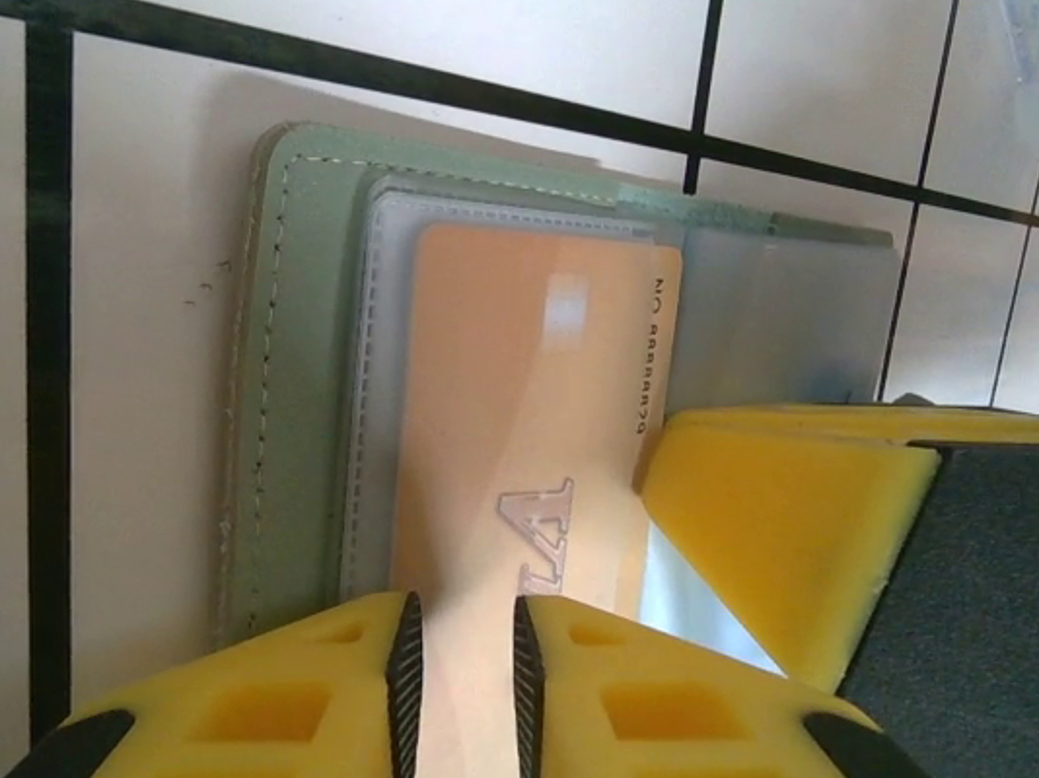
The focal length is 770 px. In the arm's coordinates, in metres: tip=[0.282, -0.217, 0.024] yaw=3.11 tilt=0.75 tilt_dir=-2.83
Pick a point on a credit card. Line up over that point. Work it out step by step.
Credit card: at (524, 391)
Spot straight below the gripper: (423, 599)
Offset right in the image: about 0.017 m
Offset up in the image: about 0.025 m
Image right, in the arm's axes = (cos(yaw), sin(yaw)) = (cos(3.11), sin(3.11)) = (-1.000, 0.032)
Image up, in the arm's axes = (-sin(yaw), cos(yaw)) = (-0.032, -1.000)
Move = offset right * image right + offset up * image up = 0.017 * (-1.000, 0.032) + 0.025 * (-0.032, -1.000) = (-0.018, -0.024) m
New position = tip + move = (0.282, -0.217) + (-0.018, -0.024) = (0.264, -0.241) m
Distance to move = sqrt((-0.018)^2 + (-0.024)^2) = 0.030 m
Lined up before moving (within 0.02 m)? 0.030 >= 0.02, so no
